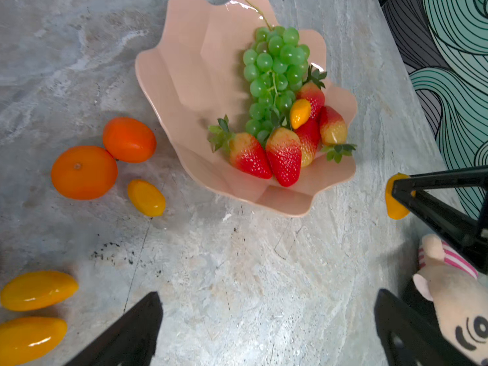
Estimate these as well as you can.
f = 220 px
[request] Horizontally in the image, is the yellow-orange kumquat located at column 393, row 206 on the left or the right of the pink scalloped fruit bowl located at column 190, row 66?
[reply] right
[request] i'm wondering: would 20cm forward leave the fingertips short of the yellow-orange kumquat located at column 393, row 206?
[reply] no
